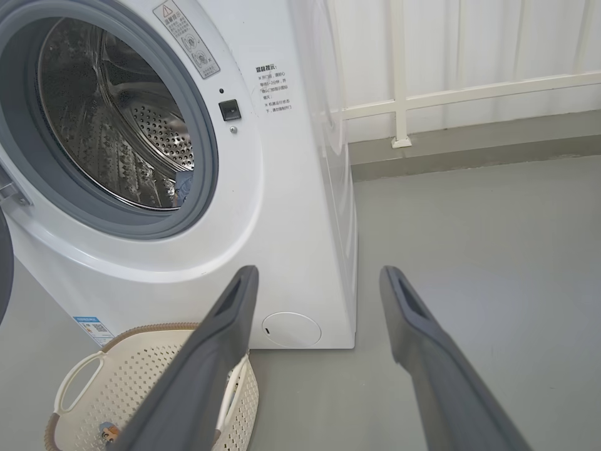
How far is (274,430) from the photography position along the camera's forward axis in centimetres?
47.8

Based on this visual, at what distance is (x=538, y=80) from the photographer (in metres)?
0.940

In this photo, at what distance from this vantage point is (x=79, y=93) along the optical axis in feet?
1.914

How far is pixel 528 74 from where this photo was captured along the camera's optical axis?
0.960 m

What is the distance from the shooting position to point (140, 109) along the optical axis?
0.669 meters

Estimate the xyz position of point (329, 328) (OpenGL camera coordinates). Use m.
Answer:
(0.049, -0.171, -0.510)

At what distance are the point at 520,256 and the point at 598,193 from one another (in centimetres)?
37.0

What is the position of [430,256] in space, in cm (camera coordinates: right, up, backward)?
(31.0, -7.5, -72.7)

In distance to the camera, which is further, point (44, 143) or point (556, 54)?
point (556, 54)

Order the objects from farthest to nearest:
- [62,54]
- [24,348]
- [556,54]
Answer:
[556,54] > [24,348] > [62,54]

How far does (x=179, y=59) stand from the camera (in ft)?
1.075

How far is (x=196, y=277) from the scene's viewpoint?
19.38 inches

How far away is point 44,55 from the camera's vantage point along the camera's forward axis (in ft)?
1.318

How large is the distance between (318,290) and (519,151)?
36.75 inches

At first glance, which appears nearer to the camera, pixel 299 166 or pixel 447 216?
pixel 299 166

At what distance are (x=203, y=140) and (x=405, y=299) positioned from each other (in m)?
0.345

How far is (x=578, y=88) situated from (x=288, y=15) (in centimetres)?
124.8

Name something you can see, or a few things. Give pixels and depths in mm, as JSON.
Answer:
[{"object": "white railing", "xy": [503, 88], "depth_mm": 969}]
